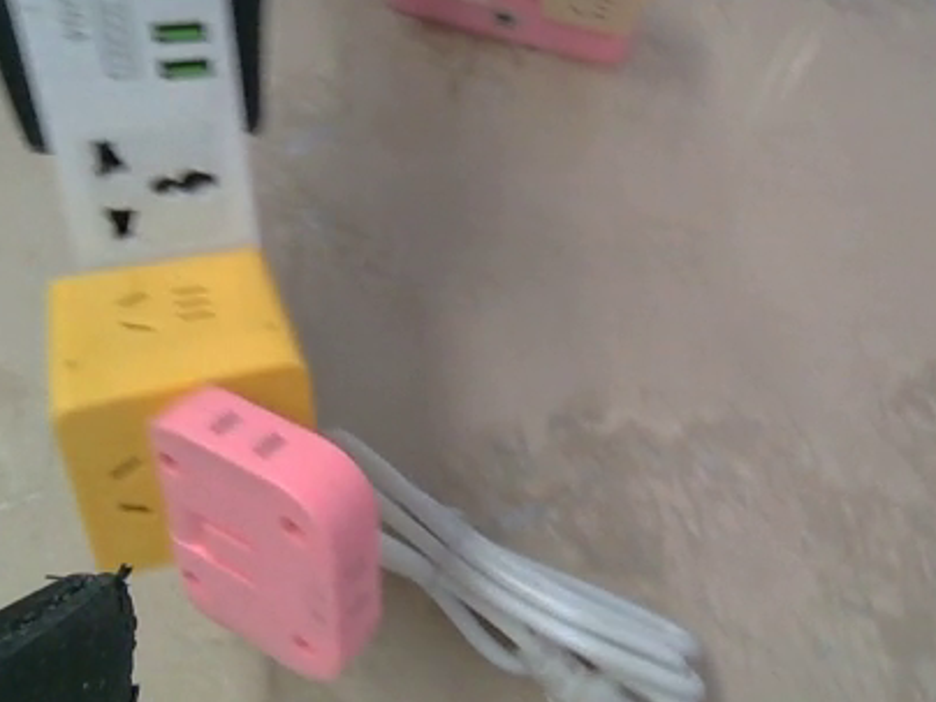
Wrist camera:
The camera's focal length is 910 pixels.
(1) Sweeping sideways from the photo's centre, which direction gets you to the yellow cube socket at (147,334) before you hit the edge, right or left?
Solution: left
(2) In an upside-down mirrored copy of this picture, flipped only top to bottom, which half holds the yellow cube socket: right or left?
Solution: left
